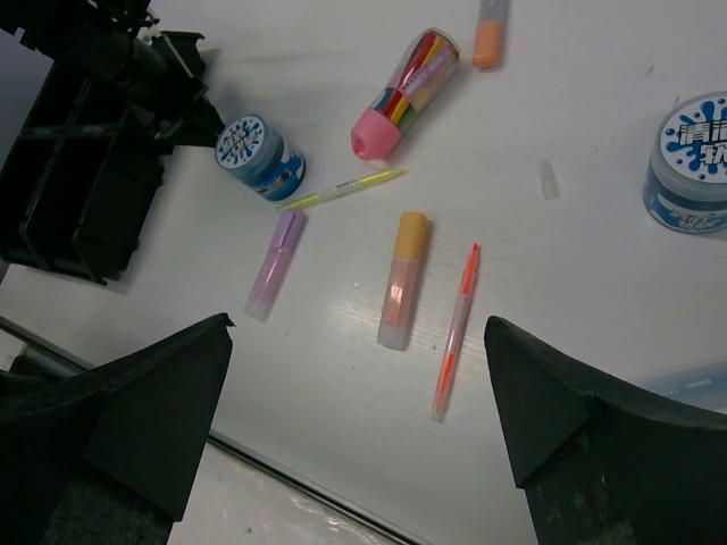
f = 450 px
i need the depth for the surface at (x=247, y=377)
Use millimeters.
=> 430mm
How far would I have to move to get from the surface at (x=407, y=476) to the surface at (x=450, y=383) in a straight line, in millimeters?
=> 78mm
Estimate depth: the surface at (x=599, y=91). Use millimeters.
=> 367mm
